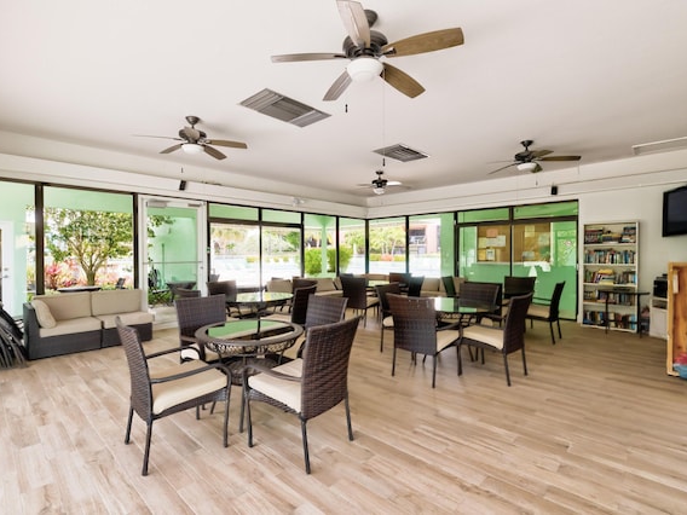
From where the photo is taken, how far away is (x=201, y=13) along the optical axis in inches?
91.4

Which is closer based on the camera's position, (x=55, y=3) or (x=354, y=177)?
(x=55, y=3)

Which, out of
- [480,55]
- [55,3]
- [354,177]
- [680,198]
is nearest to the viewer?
[55,3]

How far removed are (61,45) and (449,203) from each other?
747 cm

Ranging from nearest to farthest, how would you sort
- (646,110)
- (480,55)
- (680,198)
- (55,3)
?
(55,3)
(480,55)
(646,110)
(680,198)

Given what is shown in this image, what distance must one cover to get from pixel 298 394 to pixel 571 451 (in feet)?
6.12

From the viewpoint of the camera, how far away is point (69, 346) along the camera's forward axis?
4.49 m

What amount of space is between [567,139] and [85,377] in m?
6.82

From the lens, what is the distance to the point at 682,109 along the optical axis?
13.2ft

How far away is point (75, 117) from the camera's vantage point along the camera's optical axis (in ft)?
13.2

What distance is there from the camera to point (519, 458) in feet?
7.41

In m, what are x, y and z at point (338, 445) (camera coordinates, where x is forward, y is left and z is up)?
(2.39, 0.04, -1.30)

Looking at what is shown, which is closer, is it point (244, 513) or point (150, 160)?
point (244, 513)

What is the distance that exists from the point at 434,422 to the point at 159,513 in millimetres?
1936

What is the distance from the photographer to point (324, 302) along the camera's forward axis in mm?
3230

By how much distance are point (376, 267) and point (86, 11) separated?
8412 mm

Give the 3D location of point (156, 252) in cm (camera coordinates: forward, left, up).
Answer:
(613, 340, 10)

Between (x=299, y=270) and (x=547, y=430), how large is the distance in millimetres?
6710

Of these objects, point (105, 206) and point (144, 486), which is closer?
point (144, 486)

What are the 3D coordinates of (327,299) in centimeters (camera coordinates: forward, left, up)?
(323, 16, -39)

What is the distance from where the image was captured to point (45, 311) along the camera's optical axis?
436cm

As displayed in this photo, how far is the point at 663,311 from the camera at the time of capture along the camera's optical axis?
17.9ft

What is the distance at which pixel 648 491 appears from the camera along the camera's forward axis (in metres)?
1.99
